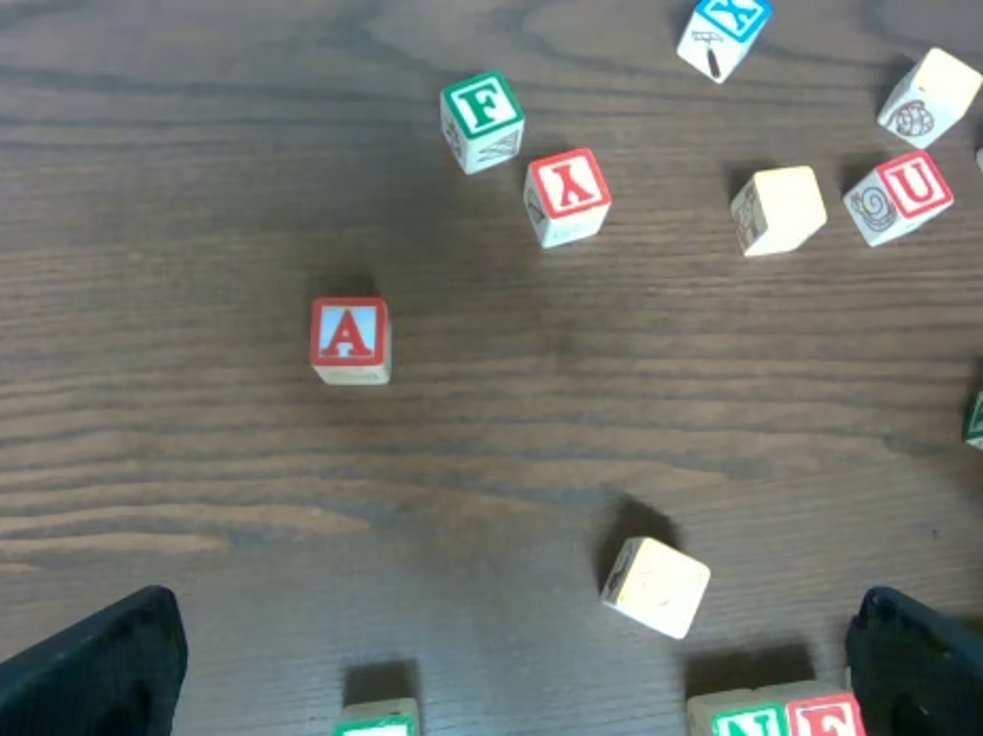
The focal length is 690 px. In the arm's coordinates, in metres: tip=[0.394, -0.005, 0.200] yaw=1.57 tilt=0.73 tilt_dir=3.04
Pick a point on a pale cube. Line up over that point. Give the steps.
Pale cube: at (777, 211)
Going straight down, the gripper lands at: (459, 592)
Offset right in the image ≈ 0.139 m
Offset up in the image ≈ 0.169 m
Image right, in the arm's axes = (cos(yaw), sin(yaw)) = (cos(1.57), sin(1.57)) = (0.001, 1.000)
Image up, in the arm's axes = (-sin(yaw), cos(yaw)) = (-1.000, 0.001)
Move = offset right · image right + offset up · image up = 0.139 · (0.001, 1.000) + 0.169 · (-1.000, 0.001) = (-0.169, 0.139) m
Goal = tip + move = (0.394, -0.005) + (-0.169, 0.139) = (0.225, 0.134) m
Distance to move = √((-0.169)² + 0.139²) = 0.219 m
Lined up to begin with (within 0.02 m)? 0.219 ≥ 0.02, so no
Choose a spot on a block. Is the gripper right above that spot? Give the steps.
Block: at (935, 94)
Going straight down, the gripper lands at: (459, 592)
Offset right in the image ≈ 0.227 m
Offset up in the image ≈ 0.240 m
Image right, in the arm's axes = (cos(yaw), sin(yaw)) = (cos(1.57), sin(1.57)) = (0.001, 1.000)
Image up, in the arm's axes = (-sin(yaw), cos(yaw)) = (-1.000, 0.001)
Move = offset right · image right + offset up · image up = 0.227 · (0.001, 1.000) + 0.240 · (-1.000, 0.001) = (-0.240, 0.227) m
Goal = tip + move = (0.394, -0.005) + (-0.240, 0.227) = (0.154, 0.222) m
Distance to move = √((-0.240)² + 0.227²) = 0.330 m
Lined up (within 0.02 m)? 0.330 ≥ 0.02, so no
